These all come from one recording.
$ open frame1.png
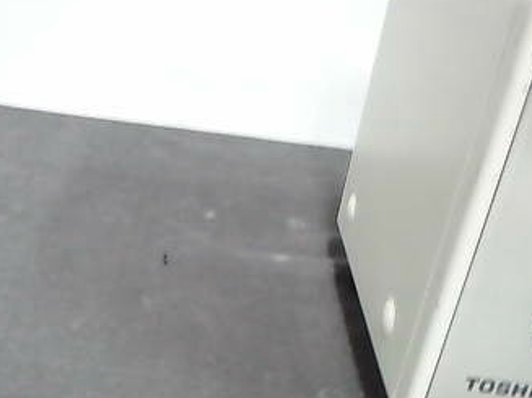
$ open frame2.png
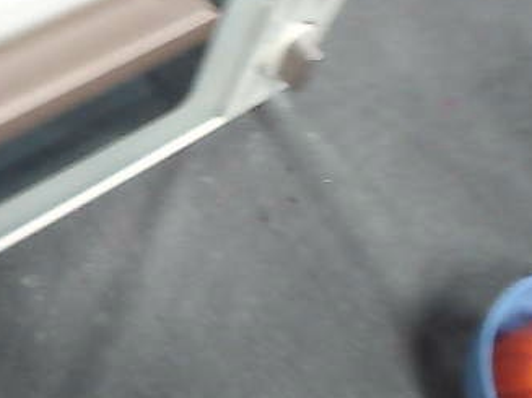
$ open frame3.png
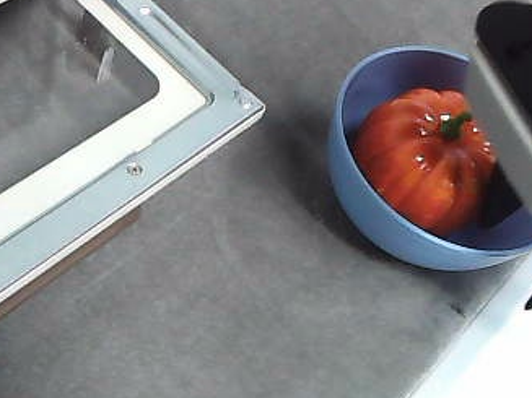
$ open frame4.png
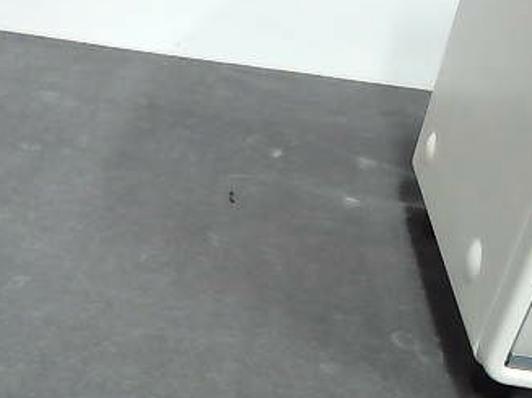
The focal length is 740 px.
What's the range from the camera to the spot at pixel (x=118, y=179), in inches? 18.4 in
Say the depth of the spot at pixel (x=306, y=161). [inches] 21.2 in
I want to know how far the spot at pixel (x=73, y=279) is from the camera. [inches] 14.3 in
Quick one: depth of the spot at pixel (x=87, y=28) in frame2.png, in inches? 9.2 in
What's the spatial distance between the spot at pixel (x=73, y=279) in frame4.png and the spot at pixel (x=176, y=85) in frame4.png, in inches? 12.4 in
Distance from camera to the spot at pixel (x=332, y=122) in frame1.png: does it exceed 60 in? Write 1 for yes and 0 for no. 0
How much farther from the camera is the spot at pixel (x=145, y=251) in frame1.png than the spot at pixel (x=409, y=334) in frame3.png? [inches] 2.9 in
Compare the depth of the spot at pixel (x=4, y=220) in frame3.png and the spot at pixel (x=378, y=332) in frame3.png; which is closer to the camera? The spot at pixel (x=4, y=220) in frame3.png
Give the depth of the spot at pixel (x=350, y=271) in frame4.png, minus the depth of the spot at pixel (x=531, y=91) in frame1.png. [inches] 6.3 in
